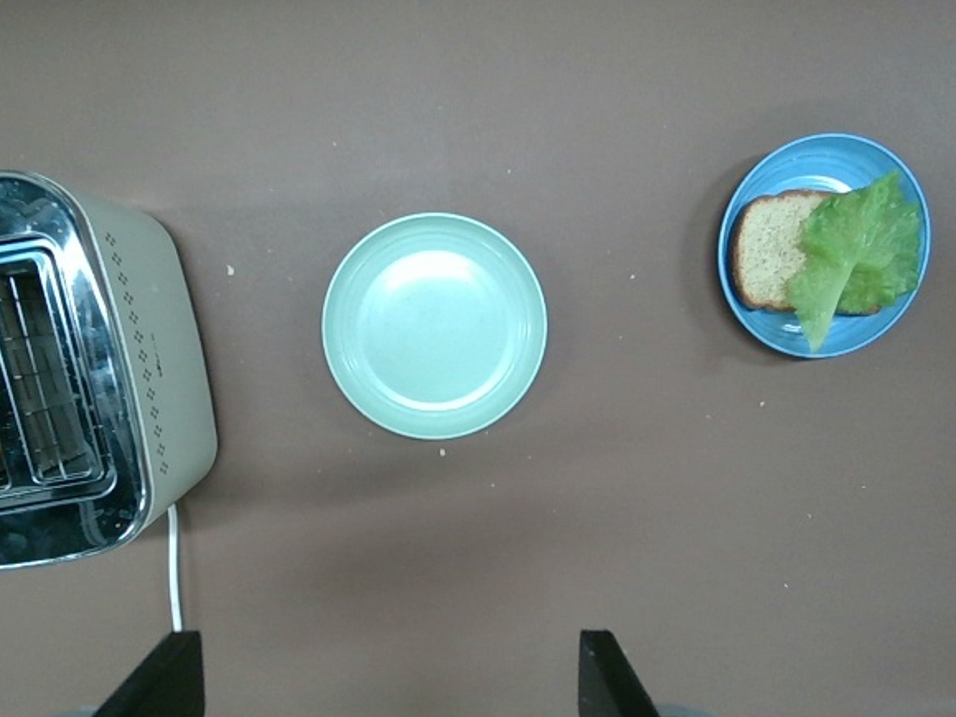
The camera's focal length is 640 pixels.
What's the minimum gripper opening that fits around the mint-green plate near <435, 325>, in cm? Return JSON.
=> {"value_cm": 20}
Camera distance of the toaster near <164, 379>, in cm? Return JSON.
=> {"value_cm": 46}
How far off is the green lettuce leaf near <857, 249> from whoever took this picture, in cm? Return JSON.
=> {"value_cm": 55}
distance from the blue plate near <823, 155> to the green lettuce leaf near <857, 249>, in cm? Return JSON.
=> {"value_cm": 9}
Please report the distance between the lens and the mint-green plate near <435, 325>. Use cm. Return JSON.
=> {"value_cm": 58}
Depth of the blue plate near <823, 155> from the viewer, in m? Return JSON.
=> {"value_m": 0.57}
